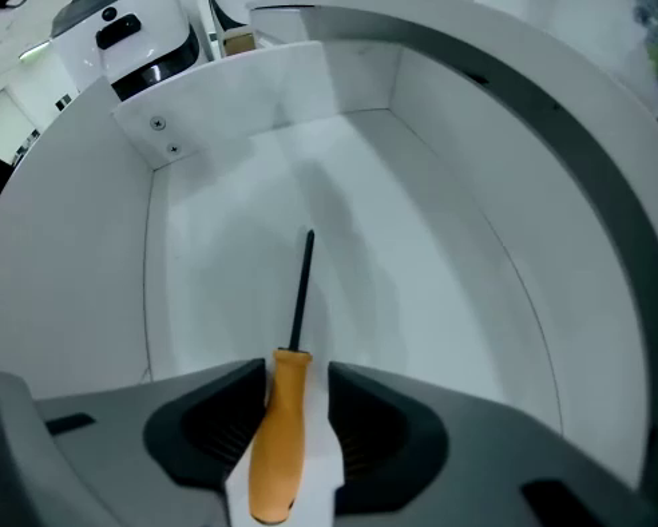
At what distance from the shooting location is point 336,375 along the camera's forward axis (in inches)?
3.47

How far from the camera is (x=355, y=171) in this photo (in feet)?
0.581

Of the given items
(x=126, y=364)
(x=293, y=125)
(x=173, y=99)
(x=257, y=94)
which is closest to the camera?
(x=126, y=364)

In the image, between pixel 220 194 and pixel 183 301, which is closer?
pixel 183 301

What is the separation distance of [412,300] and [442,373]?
0.187 ft

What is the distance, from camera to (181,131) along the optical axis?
14.2 cm

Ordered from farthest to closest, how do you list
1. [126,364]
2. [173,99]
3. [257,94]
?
1. [257,94]
2. [173,99]
3. [126,364]

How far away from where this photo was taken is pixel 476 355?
0.126 metres

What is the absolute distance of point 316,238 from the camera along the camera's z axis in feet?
0.500

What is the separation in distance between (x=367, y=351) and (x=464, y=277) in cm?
9.4

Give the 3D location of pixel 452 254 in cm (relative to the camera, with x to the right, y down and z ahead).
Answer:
(9.9, -0.7, 15.1)

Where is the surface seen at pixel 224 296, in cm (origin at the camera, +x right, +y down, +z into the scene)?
(-7.6, 2.4, 13.4)

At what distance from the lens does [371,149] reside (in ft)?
0.615

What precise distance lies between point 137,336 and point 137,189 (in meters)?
0.137

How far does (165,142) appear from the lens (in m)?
0.143

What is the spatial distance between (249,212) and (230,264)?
48mm

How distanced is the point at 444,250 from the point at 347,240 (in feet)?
0.258

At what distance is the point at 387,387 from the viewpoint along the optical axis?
0.225 ft

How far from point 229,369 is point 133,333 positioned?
107 millimetres

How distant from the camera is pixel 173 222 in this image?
5.91 inches

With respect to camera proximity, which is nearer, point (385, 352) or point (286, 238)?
point (385, 352)

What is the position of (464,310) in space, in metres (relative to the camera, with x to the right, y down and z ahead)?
(0.102, 0.035, 0.137)

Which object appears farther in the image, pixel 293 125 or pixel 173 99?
pixel 293 125
